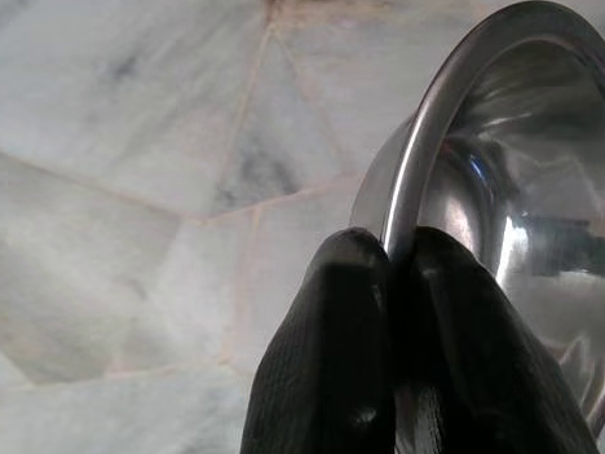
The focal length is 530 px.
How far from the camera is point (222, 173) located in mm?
684

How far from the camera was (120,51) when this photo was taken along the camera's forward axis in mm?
700

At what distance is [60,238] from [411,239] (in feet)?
2.280

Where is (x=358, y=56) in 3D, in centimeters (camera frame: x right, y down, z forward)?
(7.3, -22.2, 67.2)

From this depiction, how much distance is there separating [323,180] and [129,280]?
278 mm

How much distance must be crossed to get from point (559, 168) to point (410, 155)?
105mm

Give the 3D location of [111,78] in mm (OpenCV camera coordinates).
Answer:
(-246, -193, 698)

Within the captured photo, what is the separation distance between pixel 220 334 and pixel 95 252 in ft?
0.628

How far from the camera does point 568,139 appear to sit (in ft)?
0.528

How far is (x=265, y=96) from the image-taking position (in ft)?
2.231

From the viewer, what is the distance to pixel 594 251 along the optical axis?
0.170 m

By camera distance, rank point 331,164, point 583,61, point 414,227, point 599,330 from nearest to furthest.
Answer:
1. point 414,227
2. point 583,61
3. point 599,330
4. point 331,164

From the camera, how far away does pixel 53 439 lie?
0.703m

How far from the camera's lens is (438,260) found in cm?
7.9

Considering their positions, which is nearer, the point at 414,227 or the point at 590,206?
the point at 414,227

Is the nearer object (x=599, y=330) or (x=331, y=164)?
(x=599, y=330)

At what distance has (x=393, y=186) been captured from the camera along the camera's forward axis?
87 millimetres
